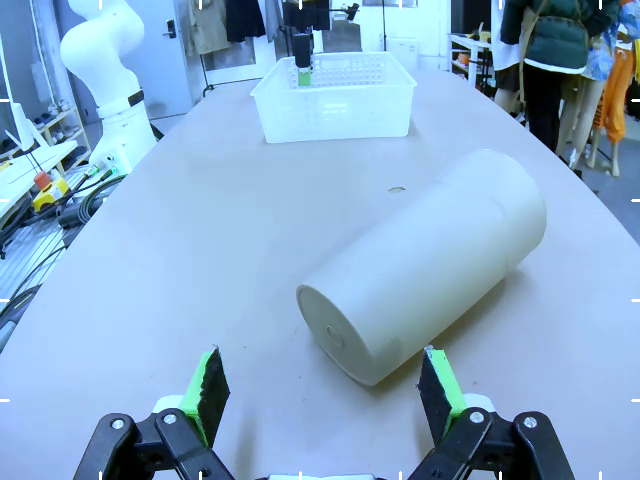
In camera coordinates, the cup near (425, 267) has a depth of 0.17 m.
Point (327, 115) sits 0.44 m from the camera.
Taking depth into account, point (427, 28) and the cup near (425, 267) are 3.77 m apart.
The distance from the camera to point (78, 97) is 3.44 m.
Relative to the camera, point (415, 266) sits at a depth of 0.17 m.
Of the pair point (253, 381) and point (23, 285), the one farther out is point (23, 285).
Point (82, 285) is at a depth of 0.28 m.
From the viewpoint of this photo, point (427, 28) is 3.04 m away.
